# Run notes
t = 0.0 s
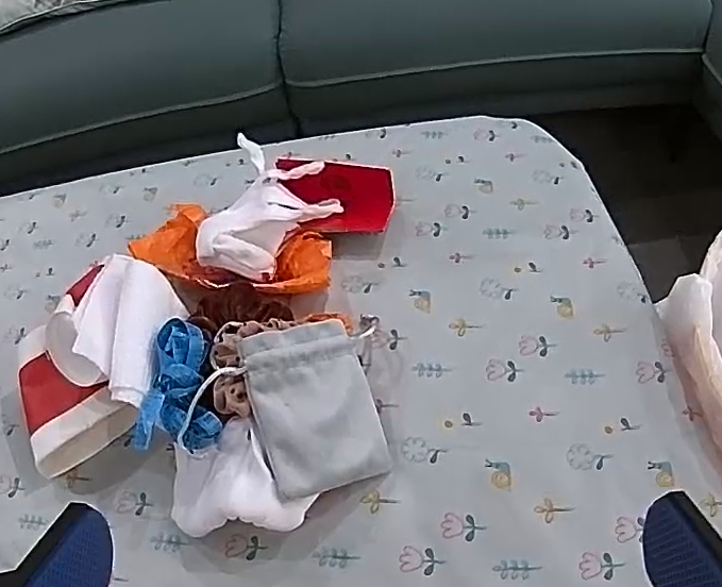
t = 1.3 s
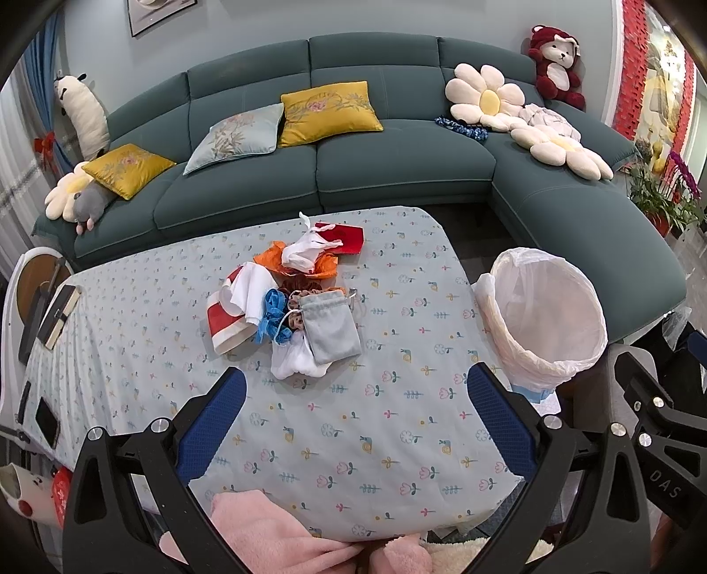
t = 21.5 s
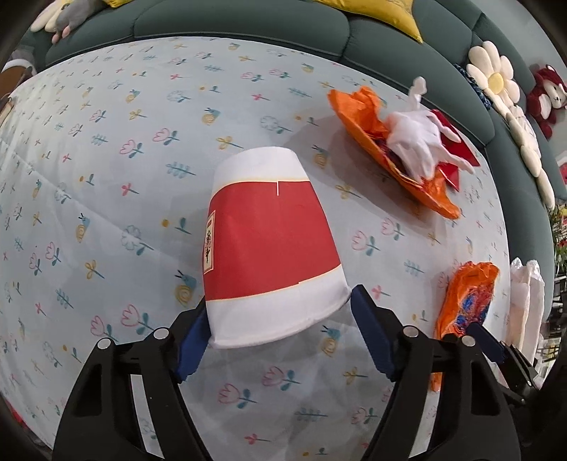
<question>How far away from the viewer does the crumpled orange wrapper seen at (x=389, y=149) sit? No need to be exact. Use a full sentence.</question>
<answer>The picture puts the crumpled orange wrapper seen at (x=389, y=149) at a depth of 141 mm.</answer>
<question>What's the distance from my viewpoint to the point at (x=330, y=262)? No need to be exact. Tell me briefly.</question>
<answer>The depth at the point at (x=330, y=262) is 100 mm.</answer>
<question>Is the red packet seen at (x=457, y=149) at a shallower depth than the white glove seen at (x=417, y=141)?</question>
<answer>no</answer>
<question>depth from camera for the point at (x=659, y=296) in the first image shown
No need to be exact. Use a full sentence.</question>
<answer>Along the camera's viewing axis, the point at (x=659, y=296) in the first image shown is 984 mm out.</answer>
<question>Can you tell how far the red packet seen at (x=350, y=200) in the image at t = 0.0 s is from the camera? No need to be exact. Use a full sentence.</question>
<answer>The distance between the camera and the red packet seen at (x=350, y=200) in the image at t = 0.0 s comes out to 495 mm.</answer>
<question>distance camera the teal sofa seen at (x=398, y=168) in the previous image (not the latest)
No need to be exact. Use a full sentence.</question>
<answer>From where the picture was taken, the teal sofa seen at (x=398, y=168) in the previous image (not the latest) is about 883 mm away.</answer>
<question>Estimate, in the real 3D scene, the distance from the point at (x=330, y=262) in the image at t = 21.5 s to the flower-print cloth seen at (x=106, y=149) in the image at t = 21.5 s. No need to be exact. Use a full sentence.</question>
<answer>As the crow flies, the point at (x=330, y=262) in the image at t = 21.5 s to the flower-print cloth seen at (x=106, y=149) in the image at t = 21.5 s is 193 mm.</answer>
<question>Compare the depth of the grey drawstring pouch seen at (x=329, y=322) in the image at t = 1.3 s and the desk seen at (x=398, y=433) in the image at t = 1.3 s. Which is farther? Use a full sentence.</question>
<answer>Of the grey drawstring pouch seen at (x=329, y=322) in the image at t = 1.3 s and the desk seen at (x=398, y=433) in the image at t = 1.3 s, the camera is farther from the grey drawstring pouch.</answer>
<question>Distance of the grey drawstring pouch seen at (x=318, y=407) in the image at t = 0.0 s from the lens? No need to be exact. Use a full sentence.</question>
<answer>The grey drawstring pouch seen at (x=318, y=407) in the image at t = 0.0 s lies at roughly 351 mm from the camera.</answer>
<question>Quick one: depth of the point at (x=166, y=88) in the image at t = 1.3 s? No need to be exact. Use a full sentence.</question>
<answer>The point at (x=166, y=88) in the image at t = 1.3 s lies at roughly 968 mm from the camera.</answer>
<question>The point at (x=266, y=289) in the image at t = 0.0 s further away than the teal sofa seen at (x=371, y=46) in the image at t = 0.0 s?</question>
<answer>no</answer>
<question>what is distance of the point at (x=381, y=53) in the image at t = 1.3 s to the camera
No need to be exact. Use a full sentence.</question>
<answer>The camera is separated from the point at (x=381, y=53) in the image at t = 1.3 s by 1033 mm.</answer>
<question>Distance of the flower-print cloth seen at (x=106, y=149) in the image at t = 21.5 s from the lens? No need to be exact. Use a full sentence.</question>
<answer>The camera is separated from the flower-print cloth seen at (x=106, y=149) in the image at t = 21.5 s by 128 mm.</answer>
